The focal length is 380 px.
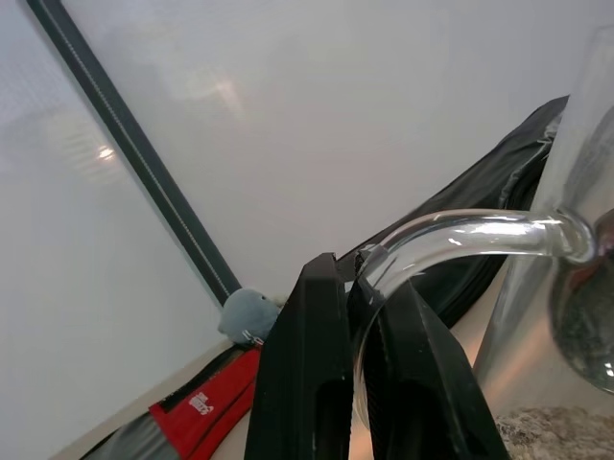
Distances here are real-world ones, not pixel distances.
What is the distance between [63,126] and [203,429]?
608 mm

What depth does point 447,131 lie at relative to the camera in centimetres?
88.1

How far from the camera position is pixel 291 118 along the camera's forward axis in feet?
2.54

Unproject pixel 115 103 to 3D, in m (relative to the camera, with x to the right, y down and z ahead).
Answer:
(-0.348, -0.231, 0.682)

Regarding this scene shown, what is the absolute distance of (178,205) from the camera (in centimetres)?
72.4

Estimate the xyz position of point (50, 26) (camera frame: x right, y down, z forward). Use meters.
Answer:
(-0.453, -0.359, 0.660)

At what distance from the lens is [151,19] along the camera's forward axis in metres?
0.69

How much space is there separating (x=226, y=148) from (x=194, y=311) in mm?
328

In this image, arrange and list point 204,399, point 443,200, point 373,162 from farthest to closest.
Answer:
point 373,162
point 443,200
point 204,399

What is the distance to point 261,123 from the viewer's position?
76.0 cm

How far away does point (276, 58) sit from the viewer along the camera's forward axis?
2.480 feet

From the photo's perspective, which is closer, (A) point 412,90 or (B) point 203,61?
(B) point 203,61

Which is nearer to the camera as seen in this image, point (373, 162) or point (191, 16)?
point (191, 16)

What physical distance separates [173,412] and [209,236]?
0.41 m

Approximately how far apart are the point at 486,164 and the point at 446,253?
51.5 cm

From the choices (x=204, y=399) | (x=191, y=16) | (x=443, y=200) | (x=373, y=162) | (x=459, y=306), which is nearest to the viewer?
(x=459, y=306)

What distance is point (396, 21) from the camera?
812mm

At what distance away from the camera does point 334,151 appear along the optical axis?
0.80m

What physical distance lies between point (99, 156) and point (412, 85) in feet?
2.17

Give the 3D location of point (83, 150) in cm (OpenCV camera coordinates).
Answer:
(-40.8, -14.5, 68.5)

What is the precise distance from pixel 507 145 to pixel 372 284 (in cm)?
56.5

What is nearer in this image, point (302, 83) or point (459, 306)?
point (459, 306)

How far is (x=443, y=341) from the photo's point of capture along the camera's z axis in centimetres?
6.6
